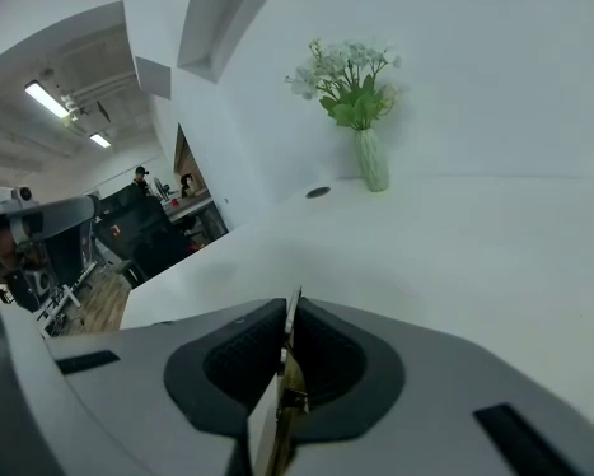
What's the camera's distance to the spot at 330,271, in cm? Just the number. 24.4
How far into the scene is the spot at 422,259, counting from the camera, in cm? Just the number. 19.7
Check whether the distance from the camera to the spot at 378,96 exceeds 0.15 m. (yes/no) Yes
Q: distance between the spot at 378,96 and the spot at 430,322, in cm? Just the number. 33.2
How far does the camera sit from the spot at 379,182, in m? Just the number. 0.361
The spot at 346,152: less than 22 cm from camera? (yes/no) No
